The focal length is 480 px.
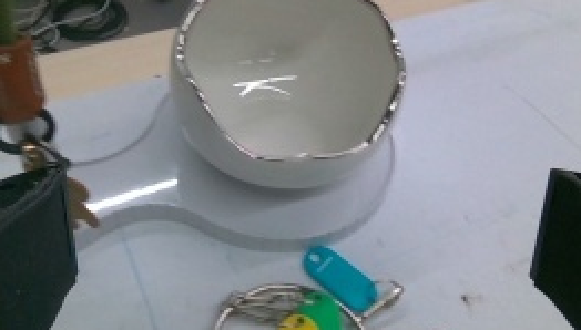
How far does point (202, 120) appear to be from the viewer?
9.65 inches

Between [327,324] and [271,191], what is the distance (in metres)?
0.086

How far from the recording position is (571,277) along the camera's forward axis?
0.087 metres

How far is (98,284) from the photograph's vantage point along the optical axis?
262 millimetres

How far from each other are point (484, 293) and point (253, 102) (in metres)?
0.185

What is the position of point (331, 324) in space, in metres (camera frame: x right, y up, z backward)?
(0.021, -0.085, -0.261)

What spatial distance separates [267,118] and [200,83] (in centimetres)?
5.4

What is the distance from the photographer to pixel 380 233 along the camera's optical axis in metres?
0.310

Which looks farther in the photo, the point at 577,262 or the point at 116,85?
the point at 116,85

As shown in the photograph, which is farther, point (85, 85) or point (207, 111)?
point (85, 85)

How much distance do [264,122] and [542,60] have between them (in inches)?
11.17

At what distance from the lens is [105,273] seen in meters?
0.266

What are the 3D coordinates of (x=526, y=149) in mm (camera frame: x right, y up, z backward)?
(177, 12, -376)

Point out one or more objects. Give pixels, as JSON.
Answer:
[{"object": "key", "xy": [76, 204]}]

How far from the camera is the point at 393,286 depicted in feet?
0.926

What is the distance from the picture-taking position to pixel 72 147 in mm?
311

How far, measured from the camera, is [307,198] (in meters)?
0.302

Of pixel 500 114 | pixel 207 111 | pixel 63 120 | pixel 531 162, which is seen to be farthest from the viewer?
pixel 500 114
